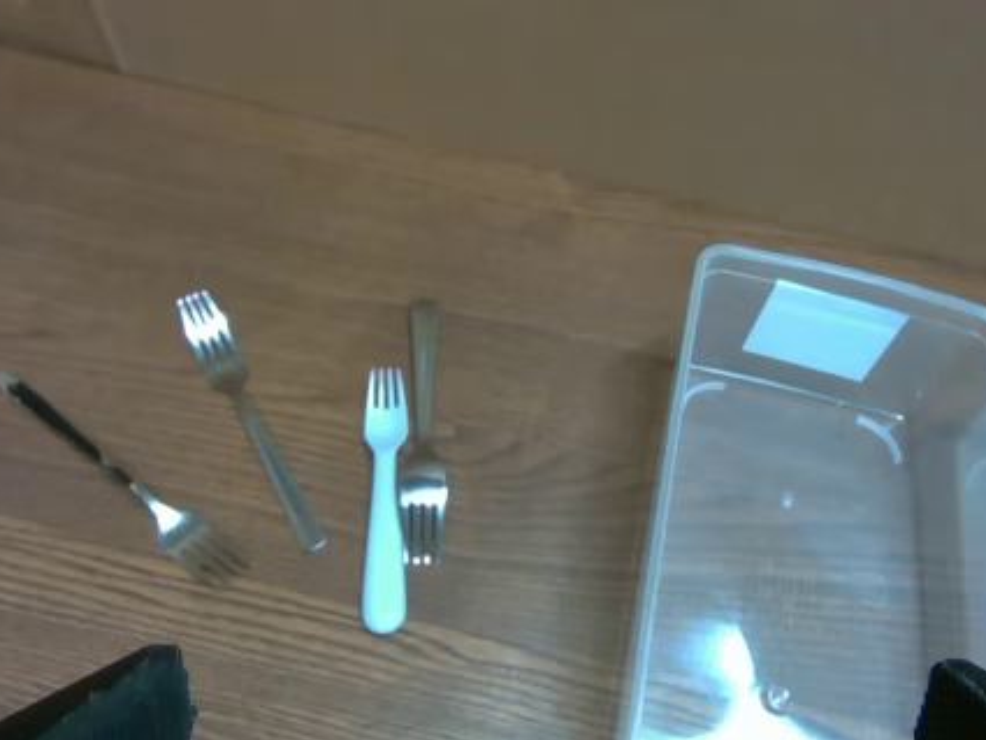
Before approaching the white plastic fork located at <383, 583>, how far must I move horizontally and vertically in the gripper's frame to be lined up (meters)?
left: 0.091 meters; down: 0.177 meters
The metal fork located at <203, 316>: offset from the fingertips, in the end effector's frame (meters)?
left: 0.220 meters; down: 0.074 meters; forward: 0.372 meters
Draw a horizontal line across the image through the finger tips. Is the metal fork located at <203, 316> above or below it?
above
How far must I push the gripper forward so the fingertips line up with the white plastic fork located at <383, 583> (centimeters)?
24.4 centimeters
